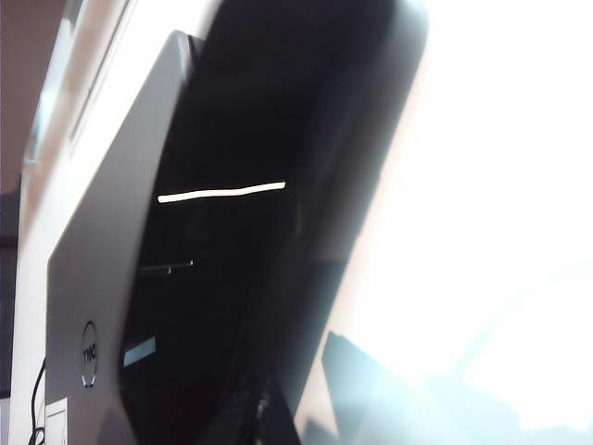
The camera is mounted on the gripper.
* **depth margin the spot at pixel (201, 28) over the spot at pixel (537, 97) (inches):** 5
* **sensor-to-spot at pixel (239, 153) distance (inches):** 6
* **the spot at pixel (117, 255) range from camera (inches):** 9
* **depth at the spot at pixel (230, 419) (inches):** 3
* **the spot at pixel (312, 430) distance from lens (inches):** 5
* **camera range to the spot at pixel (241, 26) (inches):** 5
